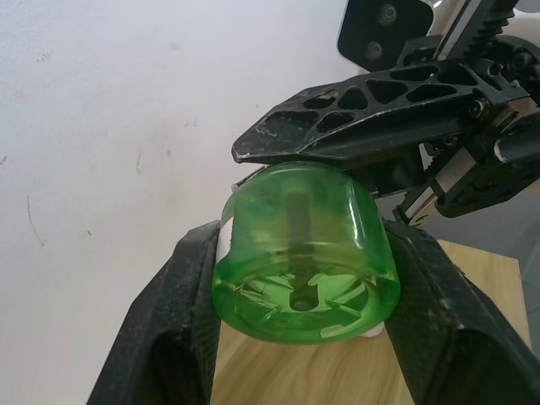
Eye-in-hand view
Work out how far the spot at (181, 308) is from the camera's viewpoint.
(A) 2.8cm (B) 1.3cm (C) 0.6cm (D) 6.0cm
(D)
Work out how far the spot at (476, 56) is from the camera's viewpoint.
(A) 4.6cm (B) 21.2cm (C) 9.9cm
(C)
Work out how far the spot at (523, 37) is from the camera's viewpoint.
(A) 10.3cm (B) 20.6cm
(A)
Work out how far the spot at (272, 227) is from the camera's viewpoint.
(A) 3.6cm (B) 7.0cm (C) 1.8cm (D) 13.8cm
(B)
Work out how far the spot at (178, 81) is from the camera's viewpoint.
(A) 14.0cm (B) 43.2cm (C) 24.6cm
(C)
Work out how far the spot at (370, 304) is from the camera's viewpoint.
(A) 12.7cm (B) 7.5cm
(B)
